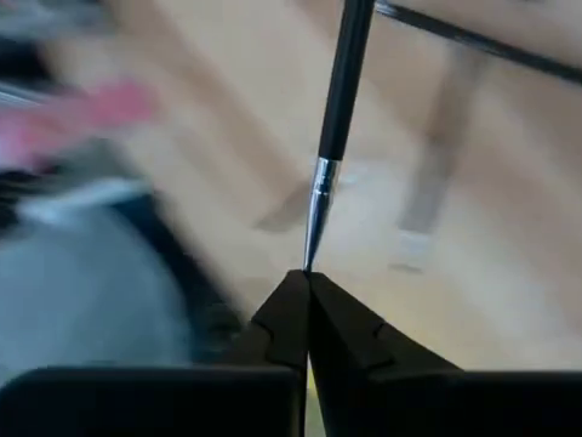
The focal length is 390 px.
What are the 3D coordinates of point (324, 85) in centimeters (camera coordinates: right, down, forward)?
(2.0, -8.2, 24.5)

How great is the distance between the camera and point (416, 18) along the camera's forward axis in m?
0.190

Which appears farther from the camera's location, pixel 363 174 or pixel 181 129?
pixel 181 129

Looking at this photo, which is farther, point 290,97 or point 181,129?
point 181,129

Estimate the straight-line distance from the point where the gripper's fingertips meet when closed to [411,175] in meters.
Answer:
0.147

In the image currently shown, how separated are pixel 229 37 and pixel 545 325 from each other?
26.8 centimetres

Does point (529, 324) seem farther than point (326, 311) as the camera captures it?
Yes

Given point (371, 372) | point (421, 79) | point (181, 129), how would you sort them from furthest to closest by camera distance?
point (181, 129)
point (421, 79)
point (371, 372)

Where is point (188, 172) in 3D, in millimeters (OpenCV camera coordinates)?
(-107, -47, 408)

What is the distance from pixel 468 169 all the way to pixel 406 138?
3.7cm

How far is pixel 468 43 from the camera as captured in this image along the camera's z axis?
0.182 metres

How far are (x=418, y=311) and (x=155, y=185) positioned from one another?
1.102ft

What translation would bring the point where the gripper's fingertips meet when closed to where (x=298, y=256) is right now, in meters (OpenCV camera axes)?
(0.002, 0.014, 0.238)

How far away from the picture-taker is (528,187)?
196 mm

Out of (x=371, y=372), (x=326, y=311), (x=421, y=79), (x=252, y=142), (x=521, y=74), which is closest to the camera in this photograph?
(x=371, y=372)

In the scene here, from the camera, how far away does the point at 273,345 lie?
65mm

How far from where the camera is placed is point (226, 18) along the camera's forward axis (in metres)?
0.272

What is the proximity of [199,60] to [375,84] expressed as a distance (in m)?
0.157

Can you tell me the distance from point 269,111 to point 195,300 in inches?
11.56

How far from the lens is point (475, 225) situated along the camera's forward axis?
0.729ft

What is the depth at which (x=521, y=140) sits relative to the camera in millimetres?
187

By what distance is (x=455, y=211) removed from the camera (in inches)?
8.94

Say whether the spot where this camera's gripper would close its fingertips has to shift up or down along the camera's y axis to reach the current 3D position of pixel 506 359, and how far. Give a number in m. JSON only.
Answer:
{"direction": "down", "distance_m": 0.069}

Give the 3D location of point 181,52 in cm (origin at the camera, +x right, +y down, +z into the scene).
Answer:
(-9.1, -13.6, 32.1)

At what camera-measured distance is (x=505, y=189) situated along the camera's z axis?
0.203m

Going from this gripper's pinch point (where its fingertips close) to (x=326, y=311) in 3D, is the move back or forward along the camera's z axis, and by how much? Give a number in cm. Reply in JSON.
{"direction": "back", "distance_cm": 2.8}

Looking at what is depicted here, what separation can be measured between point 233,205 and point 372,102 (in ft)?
0.623
